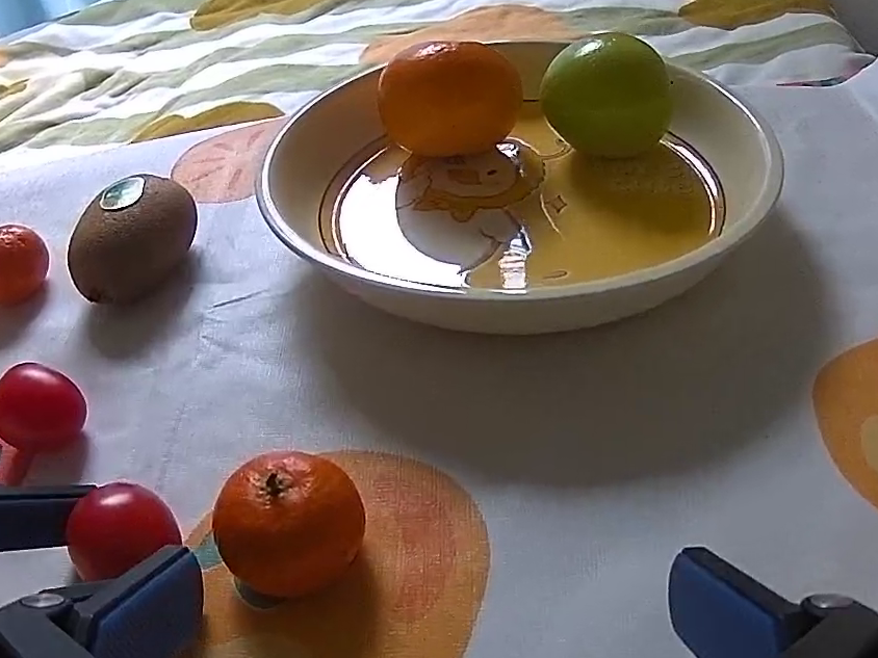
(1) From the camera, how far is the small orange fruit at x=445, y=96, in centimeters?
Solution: 30
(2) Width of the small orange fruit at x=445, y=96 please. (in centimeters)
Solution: 6
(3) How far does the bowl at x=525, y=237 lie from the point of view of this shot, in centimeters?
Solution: 28
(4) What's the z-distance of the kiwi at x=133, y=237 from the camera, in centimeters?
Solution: 28
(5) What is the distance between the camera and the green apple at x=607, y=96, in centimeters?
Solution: 29
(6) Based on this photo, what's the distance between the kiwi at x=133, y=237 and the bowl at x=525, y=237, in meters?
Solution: 0.15
